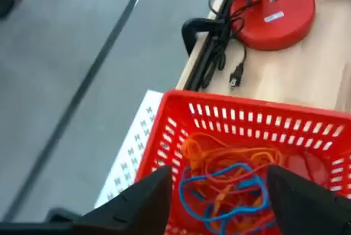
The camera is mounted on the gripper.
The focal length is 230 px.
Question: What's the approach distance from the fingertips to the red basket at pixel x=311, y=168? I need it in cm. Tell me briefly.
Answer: The red basket at pixel x=311, y=168: 7.4 cm.

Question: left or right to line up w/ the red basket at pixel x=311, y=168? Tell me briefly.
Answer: My answer: right.

